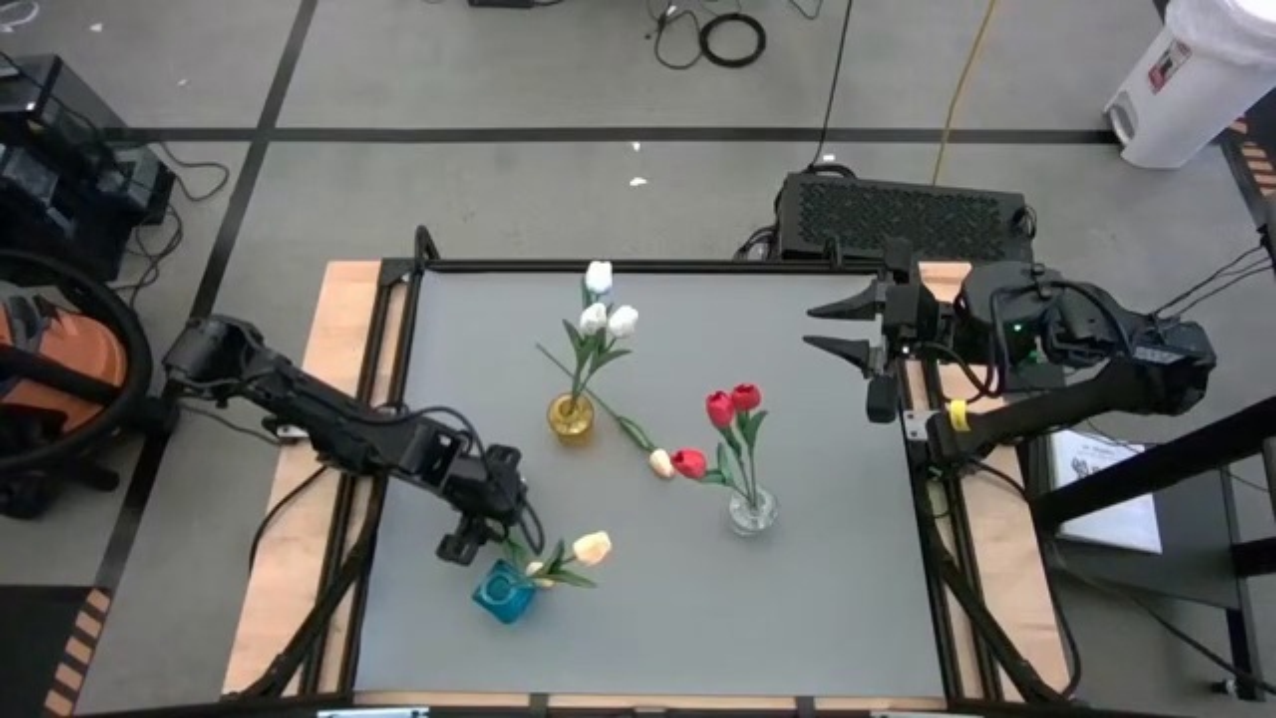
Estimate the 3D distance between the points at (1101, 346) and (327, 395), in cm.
78.7
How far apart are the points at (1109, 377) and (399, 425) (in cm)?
85.9
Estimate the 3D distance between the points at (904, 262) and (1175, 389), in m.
0.342
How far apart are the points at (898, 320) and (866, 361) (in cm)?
7.5
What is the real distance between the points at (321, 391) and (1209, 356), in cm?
94.5
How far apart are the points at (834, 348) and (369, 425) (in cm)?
53.6
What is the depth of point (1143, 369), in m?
0.734
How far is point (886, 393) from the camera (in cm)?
61.4
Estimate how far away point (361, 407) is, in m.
0.745
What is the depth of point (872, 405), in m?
0.615
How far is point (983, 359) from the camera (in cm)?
60.7
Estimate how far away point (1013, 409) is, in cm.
85.0
